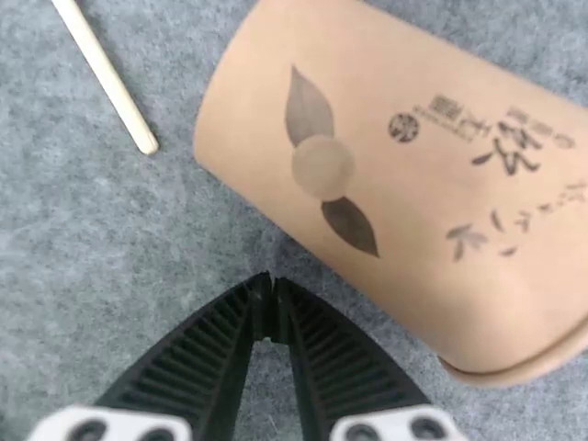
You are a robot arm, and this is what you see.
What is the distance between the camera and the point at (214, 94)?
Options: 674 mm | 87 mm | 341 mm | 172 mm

87 mm

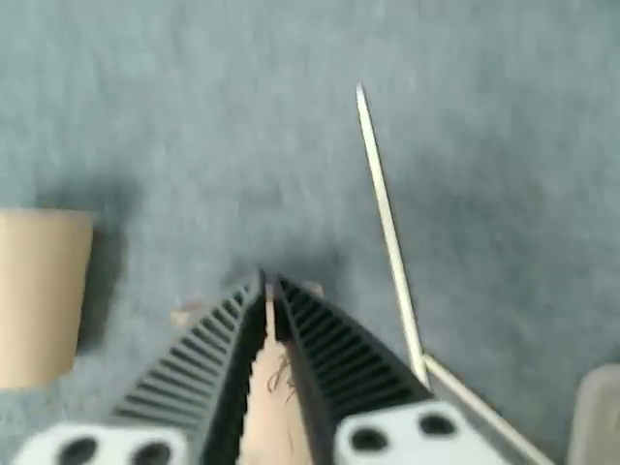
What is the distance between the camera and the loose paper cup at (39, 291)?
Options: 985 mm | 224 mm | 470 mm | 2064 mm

224 mm

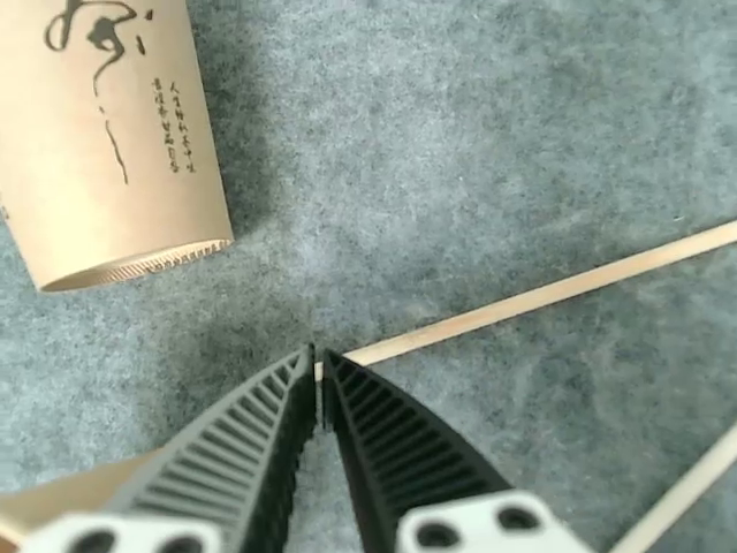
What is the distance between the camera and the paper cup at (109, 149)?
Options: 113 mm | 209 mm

113 mm

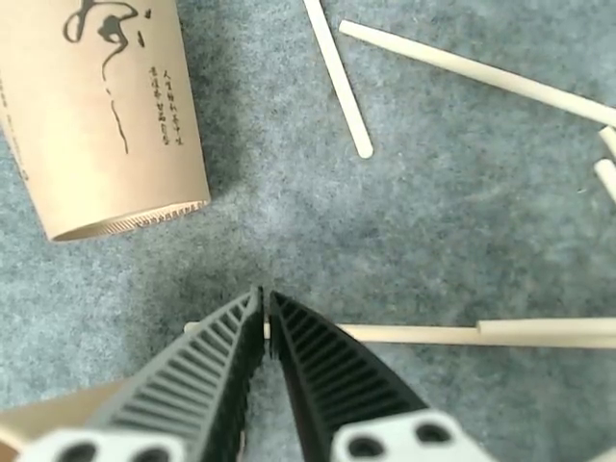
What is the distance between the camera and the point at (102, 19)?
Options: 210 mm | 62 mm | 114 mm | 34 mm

114 mm

